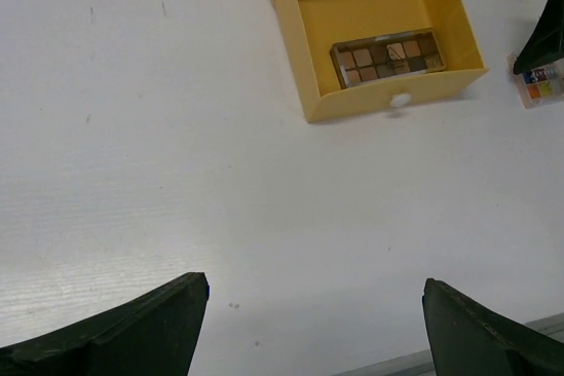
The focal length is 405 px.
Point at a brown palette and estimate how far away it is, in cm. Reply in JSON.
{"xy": [390, 59], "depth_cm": 44.0}
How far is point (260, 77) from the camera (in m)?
0.40
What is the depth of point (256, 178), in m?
0.39
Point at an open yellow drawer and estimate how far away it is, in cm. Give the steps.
Pixel: (350, 105)
Edge pixels: (288, 58), (470, 23)
Size in the image = sqrt((470 - 288)^2 + (58 - 23)^2) = 185 px
Physical size ≈ 19.2 cm
Depth = focal length * physical size / size in the image = 405 * 19.2 / 185 = 42.0 cm
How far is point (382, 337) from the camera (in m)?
0.40
